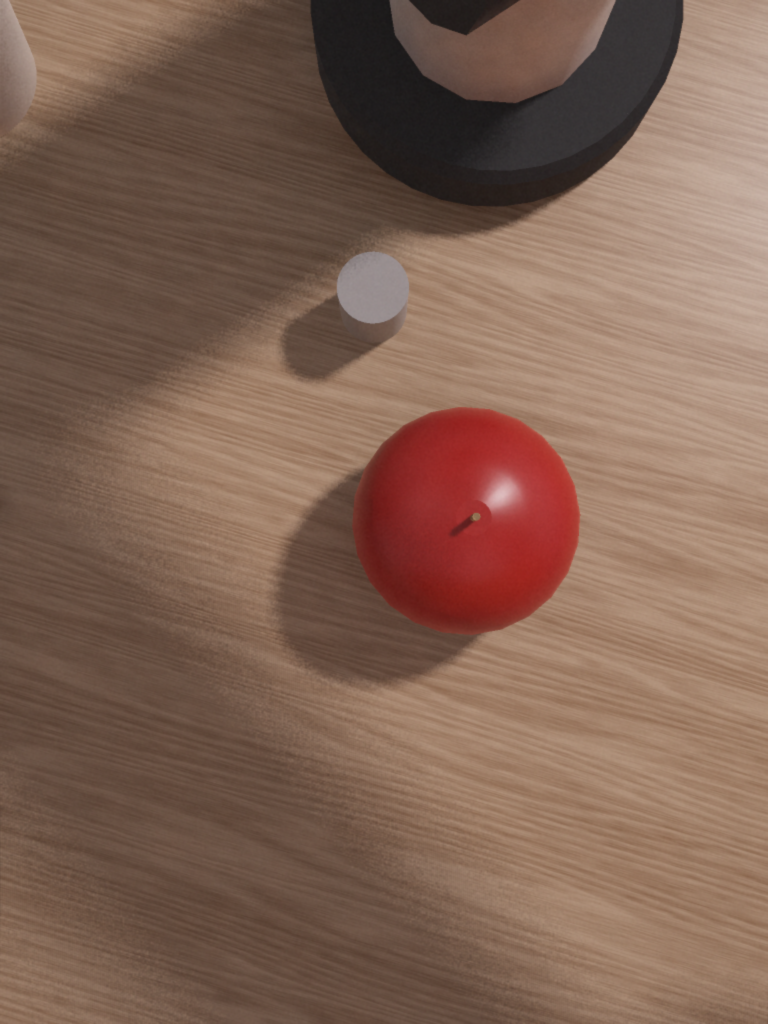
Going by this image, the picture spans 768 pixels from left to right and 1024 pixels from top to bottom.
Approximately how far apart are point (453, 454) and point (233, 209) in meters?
0.155

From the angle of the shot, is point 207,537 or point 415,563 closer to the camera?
point 415,563

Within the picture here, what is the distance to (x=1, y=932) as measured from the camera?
442mm

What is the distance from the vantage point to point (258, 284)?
1.481 ft

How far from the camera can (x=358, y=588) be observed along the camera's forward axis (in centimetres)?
44.7

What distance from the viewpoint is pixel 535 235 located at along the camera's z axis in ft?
1.484

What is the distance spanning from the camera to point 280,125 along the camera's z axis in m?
0.454

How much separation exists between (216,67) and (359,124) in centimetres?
7.6

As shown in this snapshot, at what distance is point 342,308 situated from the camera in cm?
41.6

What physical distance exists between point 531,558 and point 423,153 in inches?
6.35

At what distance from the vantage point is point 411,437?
38.8 centimetres

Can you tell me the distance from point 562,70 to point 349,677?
0.246 metres

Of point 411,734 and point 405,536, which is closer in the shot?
point 405,536

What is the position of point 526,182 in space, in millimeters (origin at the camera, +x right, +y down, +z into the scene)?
(55, -126, 422)

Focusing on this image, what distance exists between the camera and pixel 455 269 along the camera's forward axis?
0.452 m

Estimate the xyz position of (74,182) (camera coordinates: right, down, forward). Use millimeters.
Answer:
(-127, -135, 453)

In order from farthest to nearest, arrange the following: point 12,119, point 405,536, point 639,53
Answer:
point 12,119, point 639,53, point 405,536
